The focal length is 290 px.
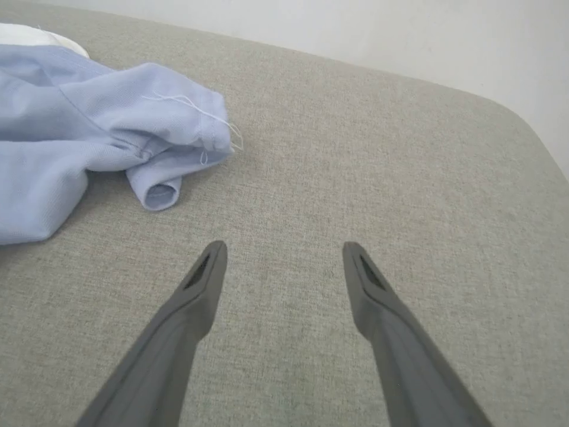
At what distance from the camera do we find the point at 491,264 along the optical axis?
205 mm

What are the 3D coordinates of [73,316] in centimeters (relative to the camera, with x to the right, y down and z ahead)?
(-11.1, 5.4, 14.8)

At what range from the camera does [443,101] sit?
349 mm

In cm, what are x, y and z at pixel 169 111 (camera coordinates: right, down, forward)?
(-6.9, -6.1, 18.1)

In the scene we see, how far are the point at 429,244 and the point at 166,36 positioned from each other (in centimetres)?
35.0

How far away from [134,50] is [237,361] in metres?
0.31

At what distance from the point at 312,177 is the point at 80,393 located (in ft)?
0.62

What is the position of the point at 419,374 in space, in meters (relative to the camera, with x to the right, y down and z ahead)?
(0.030, 0.035, 0.060)

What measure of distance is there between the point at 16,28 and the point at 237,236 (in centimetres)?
32.1

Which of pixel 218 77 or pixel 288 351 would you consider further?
pixel 218 77

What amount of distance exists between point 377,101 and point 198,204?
22.7 centimetres

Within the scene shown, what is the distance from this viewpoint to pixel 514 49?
1.510 ft

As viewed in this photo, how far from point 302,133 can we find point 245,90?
0.247 feet

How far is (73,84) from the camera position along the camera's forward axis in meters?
0.18

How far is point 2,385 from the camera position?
0.13 meters

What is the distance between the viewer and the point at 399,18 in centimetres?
45.7

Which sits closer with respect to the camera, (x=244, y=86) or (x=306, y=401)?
(x=306, y=401)

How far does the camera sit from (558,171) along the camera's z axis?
1.028ft

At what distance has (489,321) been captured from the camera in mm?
179

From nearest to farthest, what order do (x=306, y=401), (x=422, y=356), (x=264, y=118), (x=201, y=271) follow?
(x=422, y=356), (x=201, y=271), (x=306, y=401), (x=264, y=118)

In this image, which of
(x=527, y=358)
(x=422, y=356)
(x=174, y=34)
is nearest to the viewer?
(x=422, y=356)

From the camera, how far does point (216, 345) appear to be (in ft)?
0.49

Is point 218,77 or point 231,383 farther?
point 218,77
